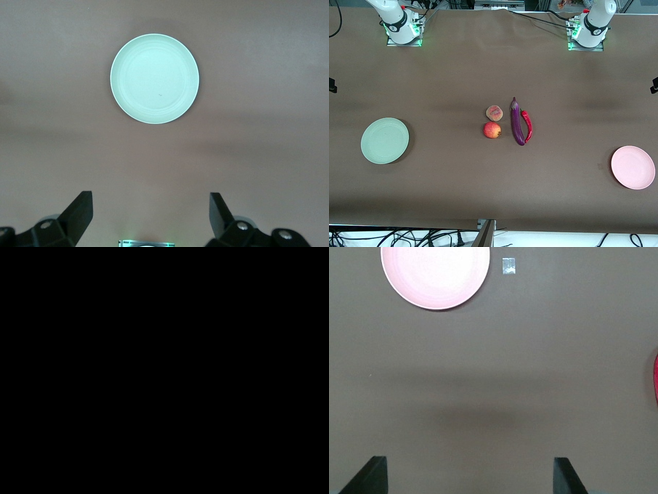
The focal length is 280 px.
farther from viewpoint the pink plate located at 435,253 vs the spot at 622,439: the spot at 622,439
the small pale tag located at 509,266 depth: 53 cm
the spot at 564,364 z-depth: 57 cm
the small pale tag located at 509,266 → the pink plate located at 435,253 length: 14 cm
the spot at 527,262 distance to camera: 53 cm
